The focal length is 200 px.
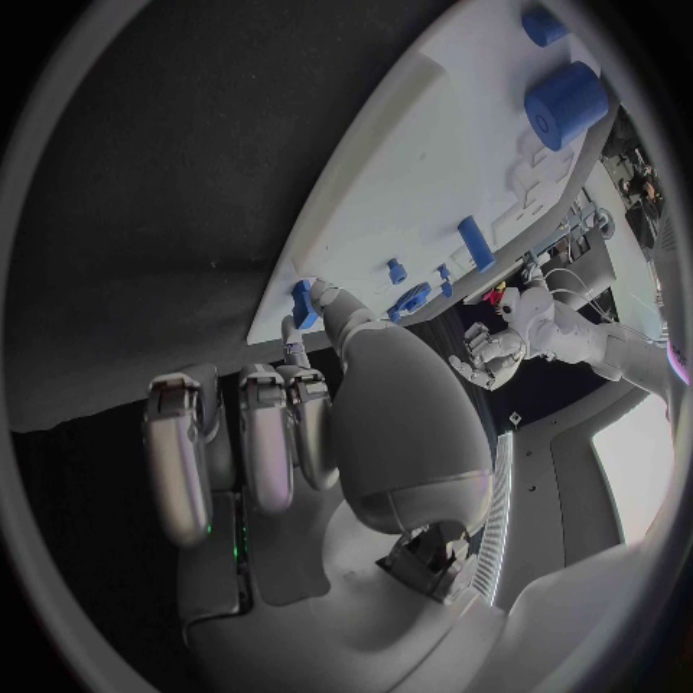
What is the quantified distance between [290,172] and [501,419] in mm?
3404

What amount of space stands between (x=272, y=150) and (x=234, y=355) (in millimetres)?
195

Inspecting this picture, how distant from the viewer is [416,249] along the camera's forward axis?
0.146 metres

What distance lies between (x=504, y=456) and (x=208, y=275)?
2.951m

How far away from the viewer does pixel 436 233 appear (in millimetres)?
135

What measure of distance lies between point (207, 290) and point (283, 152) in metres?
0.087

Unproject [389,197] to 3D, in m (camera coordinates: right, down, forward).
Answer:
(0.024, -0.060, 0.085)

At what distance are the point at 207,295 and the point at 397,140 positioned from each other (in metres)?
0.132

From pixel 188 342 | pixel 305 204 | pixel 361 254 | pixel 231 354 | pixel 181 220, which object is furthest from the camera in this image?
pixel 231 354

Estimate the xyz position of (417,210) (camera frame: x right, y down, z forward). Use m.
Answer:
(0.047, -0.067, 0.102)

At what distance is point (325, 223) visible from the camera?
8.6 centimetres

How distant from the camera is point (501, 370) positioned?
1.016 feet

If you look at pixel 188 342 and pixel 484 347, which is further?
pixel 484 347

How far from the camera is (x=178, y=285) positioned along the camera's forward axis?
9.1 centimetres

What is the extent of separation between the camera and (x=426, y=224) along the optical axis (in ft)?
0.392

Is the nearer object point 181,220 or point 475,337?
point 181,220

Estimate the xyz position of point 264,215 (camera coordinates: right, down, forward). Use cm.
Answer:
(-4.0, -5.5, 8.9)

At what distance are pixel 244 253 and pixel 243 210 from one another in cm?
2.7

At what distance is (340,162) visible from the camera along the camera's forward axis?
7.1 cm

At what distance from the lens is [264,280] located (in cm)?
13.4

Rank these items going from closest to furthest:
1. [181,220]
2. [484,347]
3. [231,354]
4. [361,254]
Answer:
1. [181,220]
2. [361,254]
3. [231,354]
4. [484,347]

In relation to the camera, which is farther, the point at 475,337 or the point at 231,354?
the point at 475,337

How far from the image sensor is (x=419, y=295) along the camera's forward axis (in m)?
0.281
